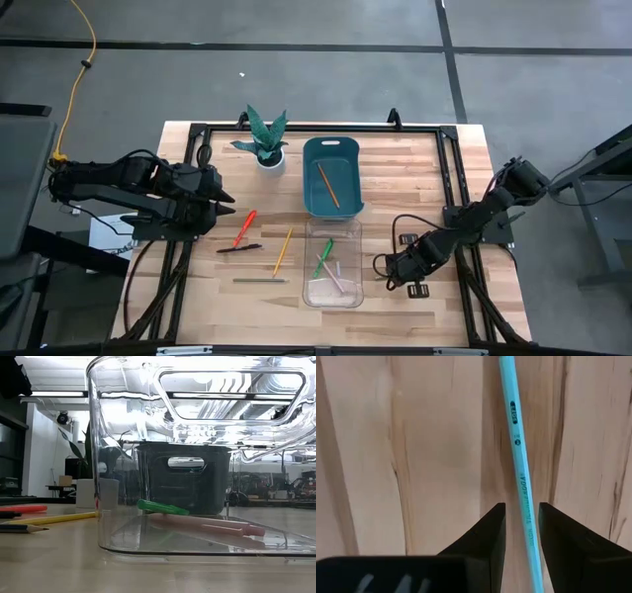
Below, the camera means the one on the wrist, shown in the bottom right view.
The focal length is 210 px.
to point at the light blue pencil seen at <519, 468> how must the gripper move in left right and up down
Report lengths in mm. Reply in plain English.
3 mm left and 18 mm up to line up with the light blue pencil seen at <519, 468>.
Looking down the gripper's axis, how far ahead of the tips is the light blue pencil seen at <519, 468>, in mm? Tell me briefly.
It's 15 mm.
